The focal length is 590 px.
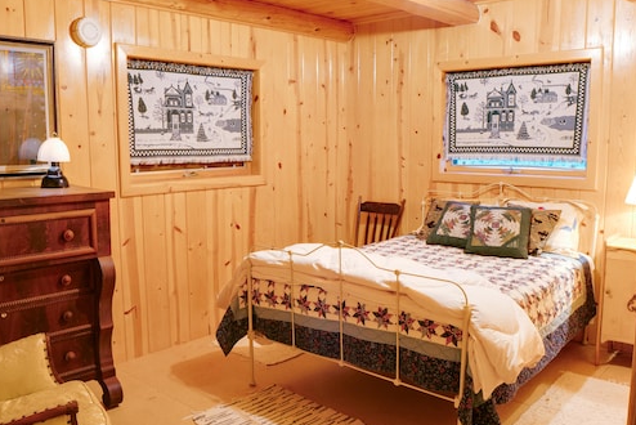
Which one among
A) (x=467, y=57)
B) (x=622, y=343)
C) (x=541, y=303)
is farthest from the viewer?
(x=467, y=57)

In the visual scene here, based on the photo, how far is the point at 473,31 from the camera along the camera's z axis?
14.3 ft

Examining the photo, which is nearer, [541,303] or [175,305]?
[541,303]

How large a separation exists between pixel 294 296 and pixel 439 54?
245cm

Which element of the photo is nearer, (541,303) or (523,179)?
(541,303)

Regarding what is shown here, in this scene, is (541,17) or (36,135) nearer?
(36,135)

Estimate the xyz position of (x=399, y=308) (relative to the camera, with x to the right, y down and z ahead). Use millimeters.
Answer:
(360, 423, 2616)

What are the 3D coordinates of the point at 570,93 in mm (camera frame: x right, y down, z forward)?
(1692, -797, 3981)

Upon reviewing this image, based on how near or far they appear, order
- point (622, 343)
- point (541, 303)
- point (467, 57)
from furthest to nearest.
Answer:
point (467, 57)
point (622, 343)
point (541, 303)

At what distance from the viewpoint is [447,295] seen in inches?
98.8

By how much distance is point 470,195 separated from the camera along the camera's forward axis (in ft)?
14.6

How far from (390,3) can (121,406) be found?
2.81 m

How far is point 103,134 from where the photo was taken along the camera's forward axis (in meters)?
3.55

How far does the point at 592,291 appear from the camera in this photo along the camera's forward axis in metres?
3.77

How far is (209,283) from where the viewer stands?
4220mm

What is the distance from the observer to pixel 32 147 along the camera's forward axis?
323 cm

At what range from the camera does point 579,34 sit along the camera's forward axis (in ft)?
12.8

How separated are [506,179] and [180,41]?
2.46 m

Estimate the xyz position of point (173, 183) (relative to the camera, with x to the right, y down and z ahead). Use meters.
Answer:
(-0.97, -0.19, 3.95)

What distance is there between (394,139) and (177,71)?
1848 mm

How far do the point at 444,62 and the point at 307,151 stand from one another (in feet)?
4.16

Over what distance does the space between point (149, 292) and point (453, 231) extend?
2053mm

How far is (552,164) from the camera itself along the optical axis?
415 cm
